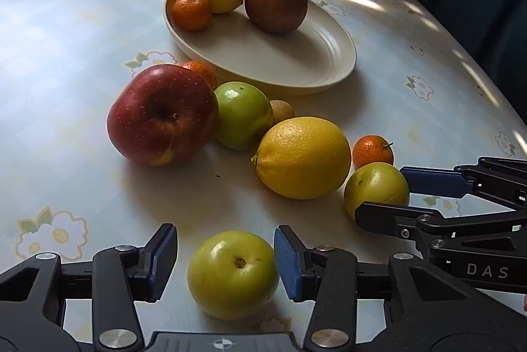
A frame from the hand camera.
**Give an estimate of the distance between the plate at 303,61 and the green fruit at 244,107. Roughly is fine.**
Approximately 14 cm.

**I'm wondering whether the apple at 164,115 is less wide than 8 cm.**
Yep.

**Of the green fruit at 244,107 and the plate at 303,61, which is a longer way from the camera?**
The plate.

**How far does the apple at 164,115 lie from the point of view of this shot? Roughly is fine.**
Approximately 20 cm.

